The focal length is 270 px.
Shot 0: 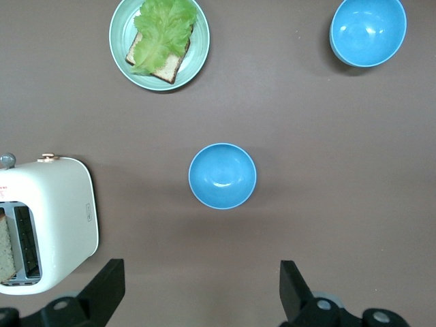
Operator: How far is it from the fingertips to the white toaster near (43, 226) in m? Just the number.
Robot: 0.386
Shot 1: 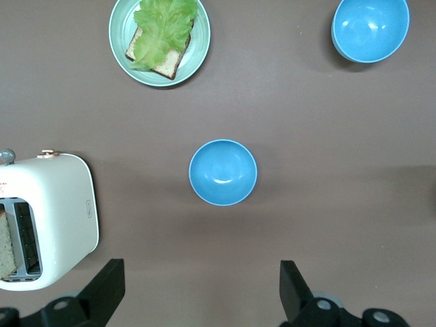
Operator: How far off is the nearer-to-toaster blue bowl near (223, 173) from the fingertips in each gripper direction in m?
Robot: right by 0.017; up by 0.013; forward by 0.399
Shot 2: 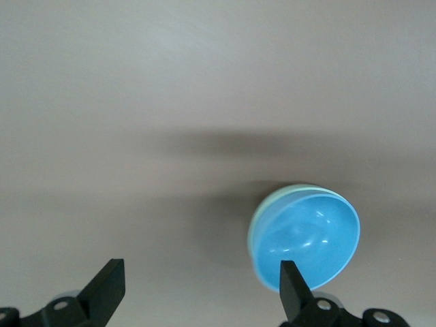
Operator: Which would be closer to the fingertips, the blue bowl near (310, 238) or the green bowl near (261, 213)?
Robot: green bowl
